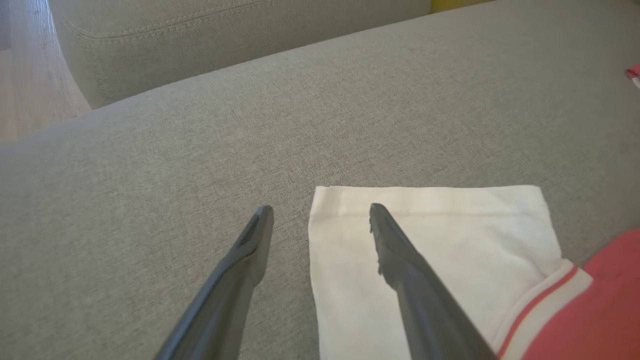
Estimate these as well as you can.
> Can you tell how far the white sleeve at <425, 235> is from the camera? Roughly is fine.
0.14 metres
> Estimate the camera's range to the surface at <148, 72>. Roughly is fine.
0.27 metres
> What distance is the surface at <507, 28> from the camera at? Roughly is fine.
0.25 metres
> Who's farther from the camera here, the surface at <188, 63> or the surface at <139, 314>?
the surface at <188, 63>
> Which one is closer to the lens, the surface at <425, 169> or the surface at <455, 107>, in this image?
the surface at <425, 169>
